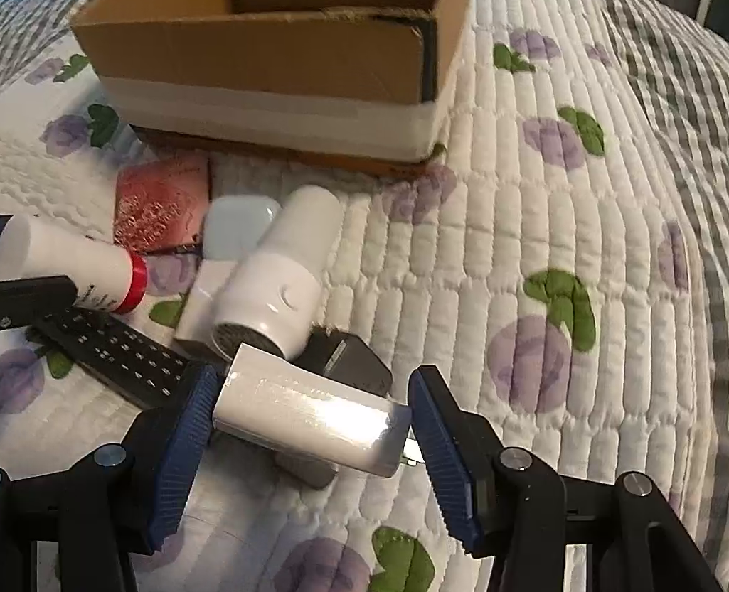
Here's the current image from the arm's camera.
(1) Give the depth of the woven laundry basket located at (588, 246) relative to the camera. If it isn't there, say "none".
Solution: none
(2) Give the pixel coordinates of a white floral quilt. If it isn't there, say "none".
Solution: (563, 243)
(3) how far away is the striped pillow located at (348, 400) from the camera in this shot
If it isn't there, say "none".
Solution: none
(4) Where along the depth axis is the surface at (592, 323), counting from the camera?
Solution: ~19.5cm
